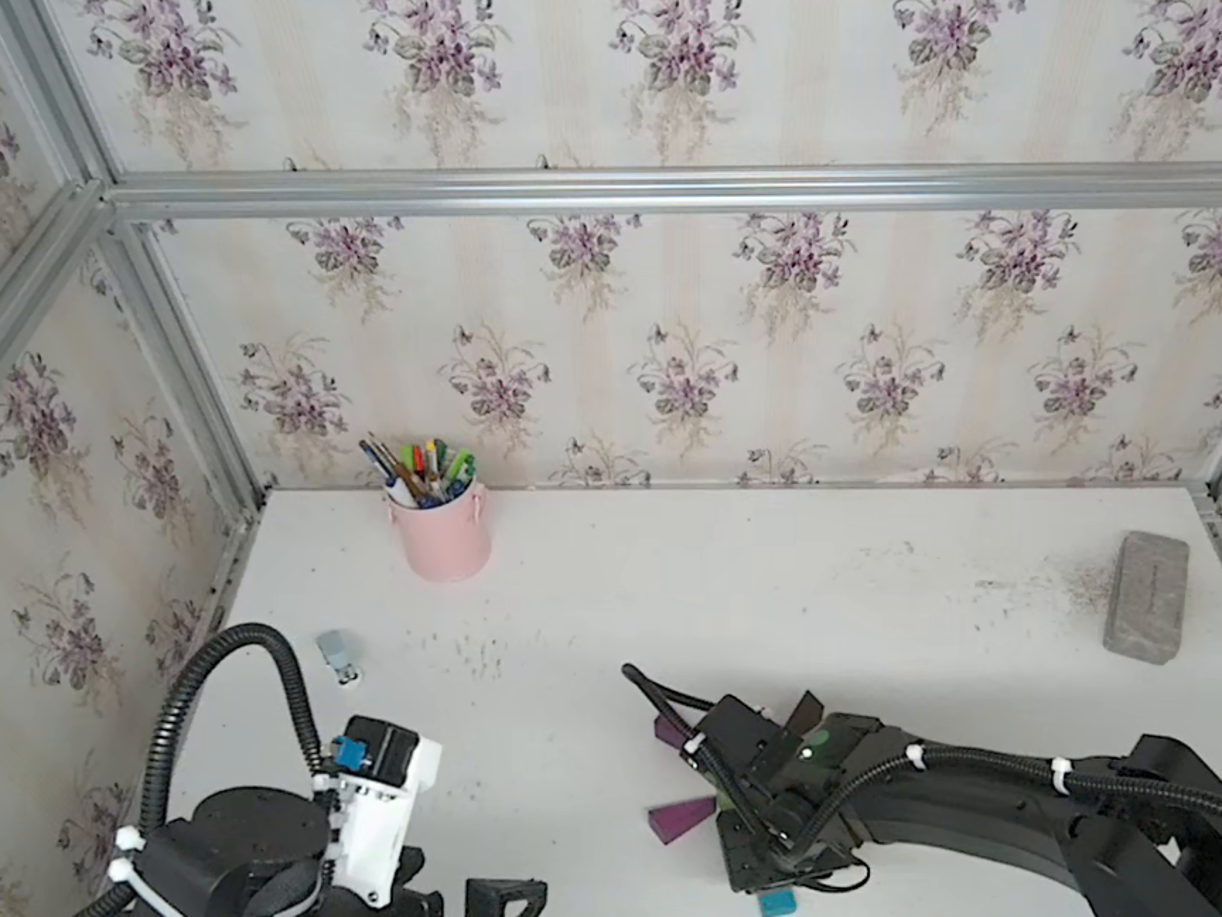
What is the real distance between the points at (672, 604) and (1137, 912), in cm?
68.7
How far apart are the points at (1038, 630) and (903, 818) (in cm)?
54.7
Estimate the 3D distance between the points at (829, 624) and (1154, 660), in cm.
33.6
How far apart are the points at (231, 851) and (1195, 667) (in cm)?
96.5
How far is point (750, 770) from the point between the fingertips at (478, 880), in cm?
20.1
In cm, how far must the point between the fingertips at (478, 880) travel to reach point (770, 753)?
22.0
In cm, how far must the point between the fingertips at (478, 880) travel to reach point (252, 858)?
22.4
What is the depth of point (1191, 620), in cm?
111.0
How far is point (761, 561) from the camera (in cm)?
115.9
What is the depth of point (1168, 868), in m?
0.497
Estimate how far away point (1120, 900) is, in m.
0.492
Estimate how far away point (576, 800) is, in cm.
96.5
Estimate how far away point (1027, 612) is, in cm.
112.2
